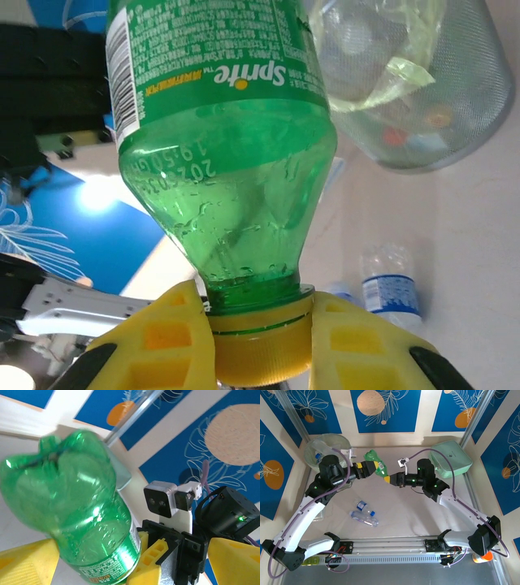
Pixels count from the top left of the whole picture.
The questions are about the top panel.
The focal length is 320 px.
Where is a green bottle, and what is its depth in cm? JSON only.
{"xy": [227, 146], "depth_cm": 7.2}
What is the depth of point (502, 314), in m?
0.302
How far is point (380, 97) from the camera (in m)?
0.337
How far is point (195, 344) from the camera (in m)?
0.064
